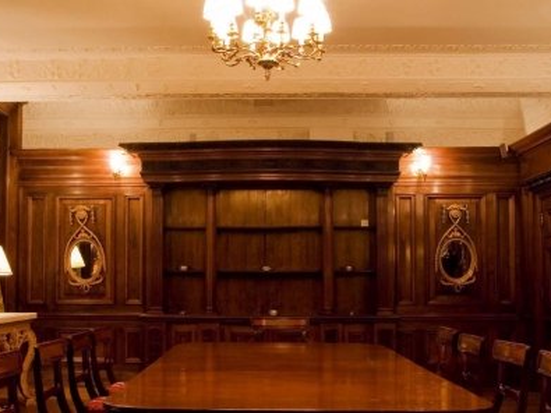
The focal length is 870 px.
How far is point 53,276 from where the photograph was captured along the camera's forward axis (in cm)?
978

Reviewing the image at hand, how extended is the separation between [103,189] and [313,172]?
239 cm

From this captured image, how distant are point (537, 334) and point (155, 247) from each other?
417cm

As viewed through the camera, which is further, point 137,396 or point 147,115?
point 147,115

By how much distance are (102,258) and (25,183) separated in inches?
48.3

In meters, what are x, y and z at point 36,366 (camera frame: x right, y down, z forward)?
(-1.05, 0.70, 3.81)

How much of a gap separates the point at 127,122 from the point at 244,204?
1799 mm

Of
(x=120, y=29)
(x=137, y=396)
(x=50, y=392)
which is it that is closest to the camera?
(x=137, y=396)

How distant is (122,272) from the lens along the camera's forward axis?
9.74m

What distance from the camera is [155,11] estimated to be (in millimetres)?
6977

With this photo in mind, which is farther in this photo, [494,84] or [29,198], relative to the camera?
[29,198]

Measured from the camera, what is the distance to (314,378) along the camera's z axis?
12.9 feet

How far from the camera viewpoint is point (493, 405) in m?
3.39

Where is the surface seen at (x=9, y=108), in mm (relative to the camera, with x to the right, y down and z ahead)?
(-2972, -1097, 9670)

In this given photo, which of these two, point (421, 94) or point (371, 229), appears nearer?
point (421, 94)

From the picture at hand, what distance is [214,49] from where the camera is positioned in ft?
16.8

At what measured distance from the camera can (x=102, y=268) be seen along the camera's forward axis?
32.0 ft

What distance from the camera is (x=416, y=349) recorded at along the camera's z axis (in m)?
9.55

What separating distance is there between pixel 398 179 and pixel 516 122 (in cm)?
174

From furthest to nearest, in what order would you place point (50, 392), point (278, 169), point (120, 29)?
point (278, 169)
point (120, 29)
point (50, 392)

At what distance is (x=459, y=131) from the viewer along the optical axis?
1028 cm

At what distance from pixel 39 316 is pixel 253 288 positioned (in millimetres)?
2398

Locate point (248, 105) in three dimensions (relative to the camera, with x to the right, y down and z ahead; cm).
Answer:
(-31, -117, 1009)
